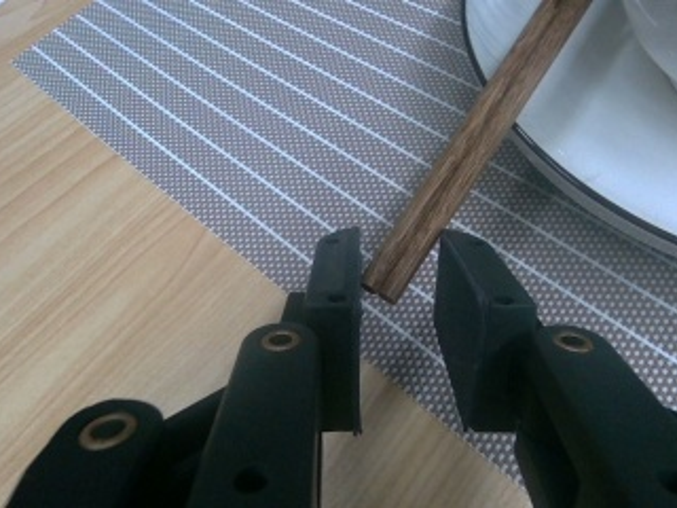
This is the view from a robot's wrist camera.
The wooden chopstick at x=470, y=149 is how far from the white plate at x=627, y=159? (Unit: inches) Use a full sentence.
Taking depth into account, the white plate at x=627, y=159 and the wooden chopstick at x=470, y=149 are 2.5 inches apart.
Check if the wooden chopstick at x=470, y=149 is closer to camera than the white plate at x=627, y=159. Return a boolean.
true
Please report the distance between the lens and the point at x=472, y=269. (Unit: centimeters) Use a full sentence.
The point at x=472, y=269 has a depth from the camera of 8.5 centimeters.
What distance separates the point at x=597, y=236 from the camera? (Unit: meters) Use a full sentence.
The range from the camera to the point at x=597, y=236 is 0.133 meters.
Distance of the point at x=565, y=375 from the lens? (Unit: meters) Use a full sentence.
From the lens, the point at x=565, y=375 is about 0.062 meters away.
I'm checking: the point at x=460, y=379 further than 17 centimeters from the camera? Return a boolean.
false
